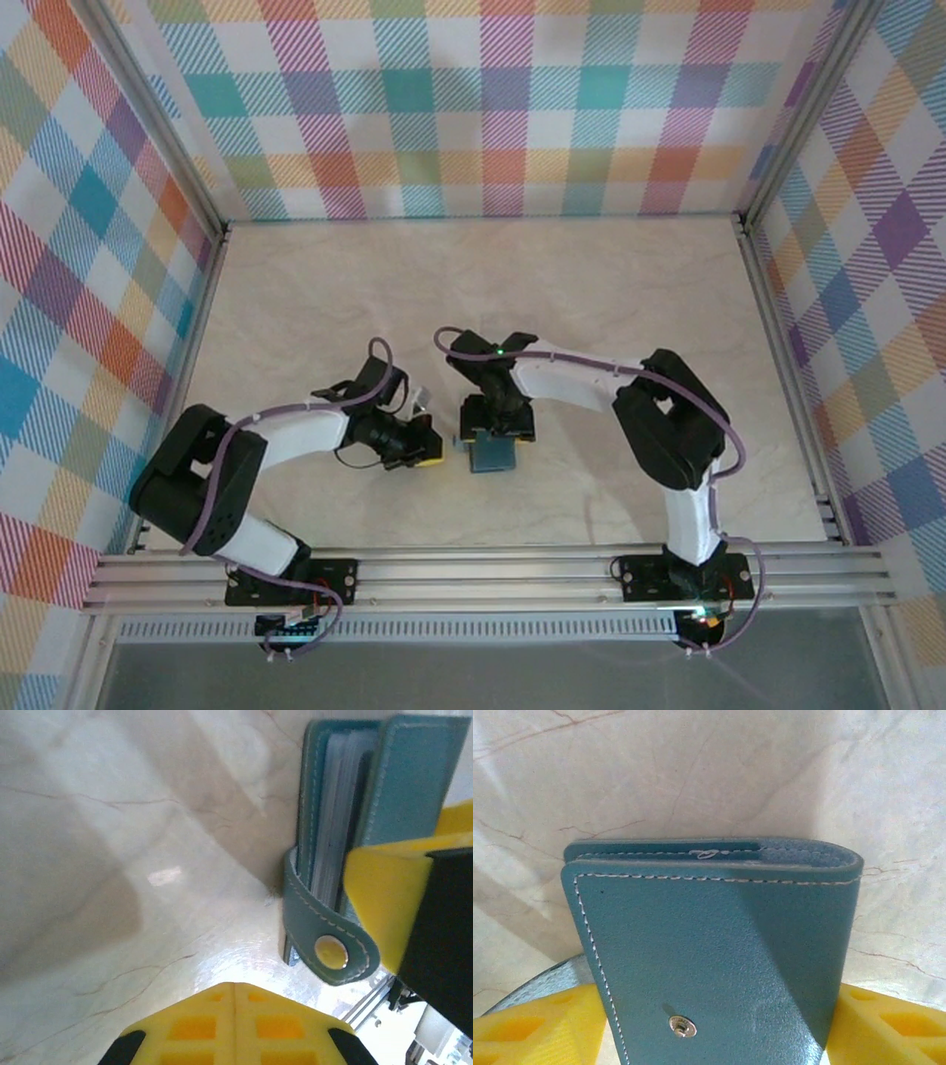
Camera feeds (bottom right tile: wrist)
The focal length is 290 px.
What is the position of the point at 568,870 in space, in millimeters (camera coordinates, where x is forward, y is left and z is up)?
(67, 32, 4)

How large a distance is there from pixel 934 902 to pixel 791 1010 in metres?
0.05

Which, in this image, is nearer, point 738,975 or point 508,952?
point 738,975

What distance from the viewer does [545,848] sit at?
0.293 feet

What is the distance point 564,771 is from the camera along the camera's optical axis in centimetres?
7.8

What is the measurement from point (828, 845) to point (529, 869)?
3.57 inches

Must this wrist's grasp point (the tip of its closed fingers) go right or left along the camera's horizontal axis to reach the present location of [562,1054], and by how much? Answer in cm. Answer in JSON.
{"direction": "left", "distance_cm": 3.5}

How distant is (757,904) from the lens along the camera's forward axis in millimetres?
63

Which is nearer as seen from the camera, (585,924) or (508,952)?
(585,924)

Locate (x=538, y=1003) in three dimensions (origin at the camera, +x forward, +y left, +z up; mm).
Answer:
(76, 44, -30)

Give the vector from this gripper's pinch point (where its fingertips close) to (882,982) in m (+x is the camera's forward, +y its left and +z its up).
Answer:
(0.006, -0.059, 0.003)

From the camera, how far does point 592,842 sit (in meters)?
0.09

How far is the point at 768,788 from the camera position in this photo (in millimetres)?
74

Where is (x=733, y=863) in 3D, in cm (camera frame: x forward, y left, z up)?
(6.2, -0.6, 0.5)

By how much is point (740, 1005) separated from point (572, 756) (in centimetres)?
8.0

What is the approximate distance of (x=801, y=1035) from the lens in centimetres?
8.0

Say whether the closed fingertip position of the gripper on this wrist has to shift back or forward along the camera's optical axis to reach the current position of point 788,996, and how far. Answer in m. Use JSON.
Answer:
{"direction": "back", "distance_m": 0.019}

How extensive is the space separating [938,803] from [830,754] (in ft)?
0.10

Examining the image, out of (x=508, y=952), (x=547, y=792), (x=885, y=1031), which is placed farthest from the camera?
(x=508, y=952)

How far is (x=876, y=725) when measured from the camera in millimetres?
65

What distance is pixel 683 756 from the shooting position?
2.86 inches

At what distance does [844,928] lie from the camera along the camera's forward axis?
6.3 centimetres

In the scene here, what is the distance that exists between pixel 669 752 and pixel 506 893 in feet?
0.24

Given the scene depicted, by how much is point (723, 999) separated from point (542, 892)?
6.9 centimetres

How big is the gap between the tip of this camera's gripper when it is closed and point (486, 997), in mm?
106

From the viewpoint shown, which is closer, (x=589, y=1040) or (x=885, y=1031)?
(x=885, y=1031)

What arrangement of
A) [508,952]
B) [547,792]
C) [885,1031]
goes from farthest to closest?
[508,952] → [547,792] → [885,1031]
